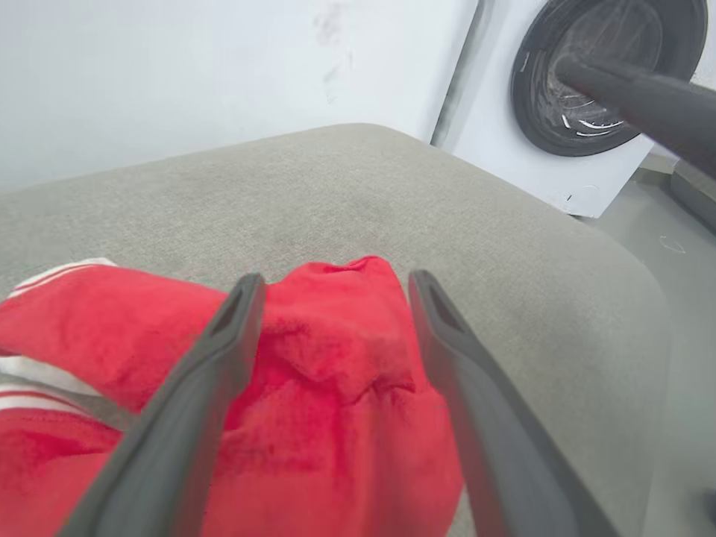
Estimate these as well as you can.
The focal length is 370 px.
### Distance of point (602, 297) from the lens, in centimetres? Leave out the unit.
33.6

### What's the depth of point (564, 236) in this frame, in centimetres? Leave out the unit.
39.4

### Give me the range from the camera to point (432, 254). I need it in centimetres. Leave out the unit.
30.8

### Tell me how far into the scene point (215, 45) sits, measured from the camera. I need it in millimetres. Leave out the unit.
510

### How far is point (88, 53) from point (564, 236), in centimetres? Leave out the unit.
59.2

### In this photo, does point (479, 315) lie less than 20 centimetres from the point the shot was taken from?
nope

